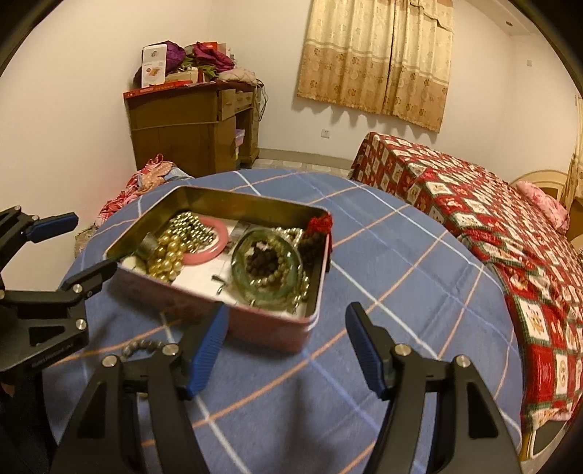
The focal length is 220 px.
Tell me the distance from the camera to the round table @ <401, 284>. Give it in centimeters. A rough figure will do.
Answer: 23 centimeters
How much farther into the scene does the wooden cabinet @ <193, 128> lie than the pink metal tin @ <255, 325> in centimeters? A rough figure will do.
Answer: 84 centimeters
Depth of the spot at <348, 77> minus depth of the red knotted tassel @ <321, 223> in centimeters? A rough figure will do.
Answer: 134 centimeters
